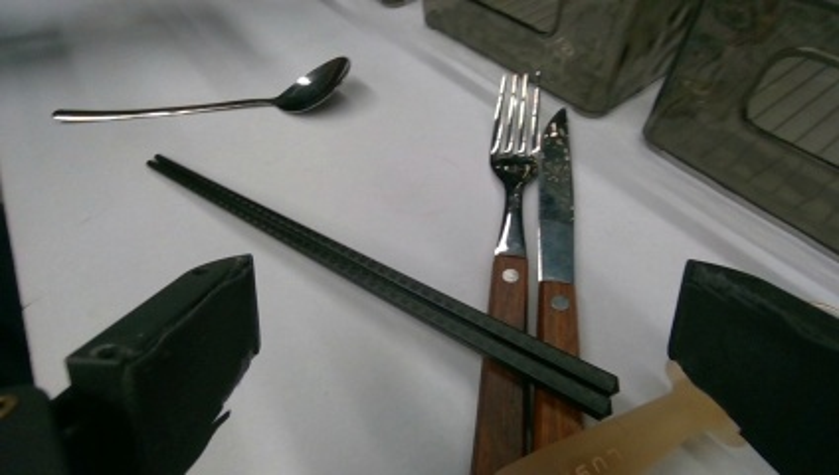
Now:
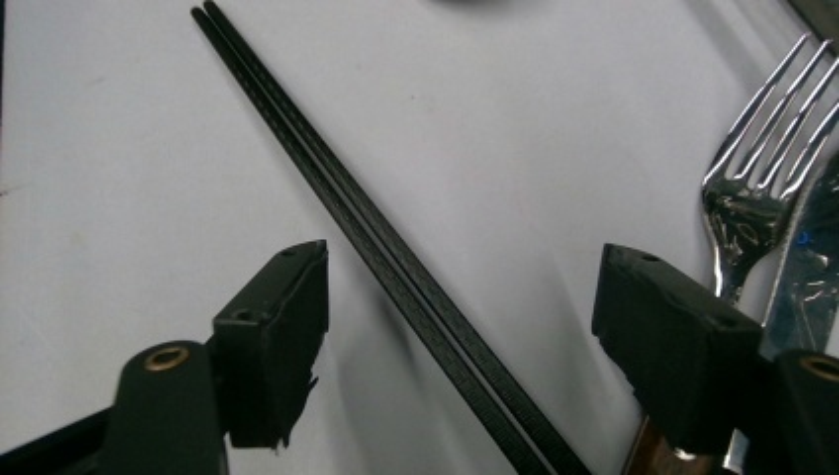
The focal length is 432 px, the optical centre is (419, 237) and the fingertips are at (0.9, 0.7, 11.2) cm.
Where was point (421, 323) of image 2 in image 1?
[369, 279]
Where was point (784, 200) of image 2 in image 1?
[535, 154]
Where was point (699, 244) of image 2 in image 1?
[497, 189]
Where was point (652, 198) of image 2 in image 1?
[464, 176]
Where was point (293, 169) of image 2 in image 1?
[242, 225]
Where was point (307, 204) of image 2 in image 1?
[256, 243]
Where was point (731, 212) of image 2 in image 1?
[507, 169]
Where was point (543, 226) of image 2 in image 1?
[405, 207]
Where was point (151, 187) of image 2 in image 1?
[141, 266]
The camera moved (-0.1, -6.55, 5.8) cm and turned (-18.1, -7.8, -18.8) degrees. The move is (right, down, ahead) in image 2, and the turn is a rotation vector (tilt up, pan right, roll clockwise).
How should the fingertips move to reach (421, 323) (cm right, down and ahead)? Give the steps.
Match in image 1: (369, 279)
Lens distortion: small
Without the rotation = (369, 279) rotated by (18.1, 7.8, 18.8) degrees = (439, 134)
Shift in y = 134 - 323 = -189 px
Pixels from centre = 134 - 237 = -103 px
Depth = (focal length × move down - pixels from centre × move ahead) / shift = (432 × (-6.55) - (-103) × 5.8) / (-189) = (-2829.6 - (-597.4)) / (-189) = -2232.2 / (-189) = 11.8 cm
Right of the camera = (x - centre x) × depth / focal length = (421 - 419) × 11.8 / 432 = 0.1 cm
Down from the camera = (y - centre y) × depth / focal length = (323 - 237) × 11.8 / 432 = 2.3 cm
Offset = (right, down, depth) - fingertips = (0.1, 2.3, 11.8) - (0.9, 0.7, 11.2) = (-0.8, 1.6, 0.6) cm
If I closed now, would that point be between the fingertips? maybe
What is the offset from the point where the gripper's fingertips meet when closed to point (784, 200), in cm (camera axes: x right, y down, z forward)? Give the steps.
Match in image 1: (535, 154)
Lens distortion: small
Without the rotation = (535, 154) rotated by (18.1, 7.8, 18.8) degrees = (666, 54)
Shift in y = 54 - 200 = -146 px
Pixels from centre = 54 - 237 = -183 px
Depth = (focal length × move down - pixels from centre × move ahead) / shift = (432 × (-6.55) - (-183) × 5.8) / (-146) = (-2829.6 - (-1061.4)) / (-146) = -1768.2 / (-146) = 12.1 cm
Right of the camera ≈ 10.4 cm
Down from the camera ≈ -1.0 cm
Offset = (right, down, depth) - fingertips = (10.4, -1.0, 12.1) - (0.9, 0.7, 11.2) = (9.5, -1.7, 0.9) cm
If I closed now, would that point be between the fingertips? no
